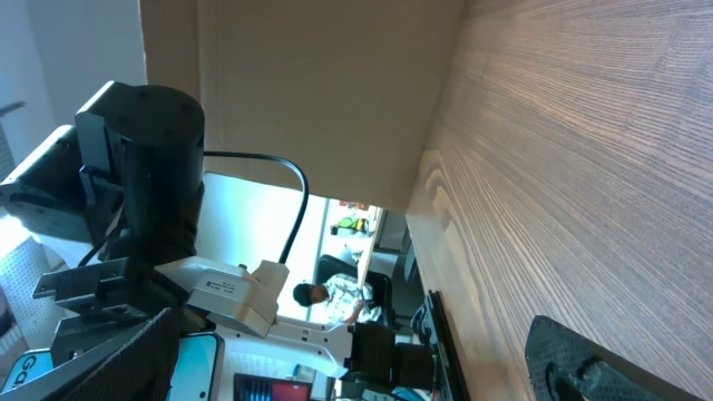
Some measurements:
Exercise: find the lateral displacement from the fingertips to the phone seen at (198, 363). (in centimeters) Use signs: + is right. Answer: -9.4
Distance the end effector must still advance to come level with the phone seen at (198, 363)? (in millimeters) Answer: 84
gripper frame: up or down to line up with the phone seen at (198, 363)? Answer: down
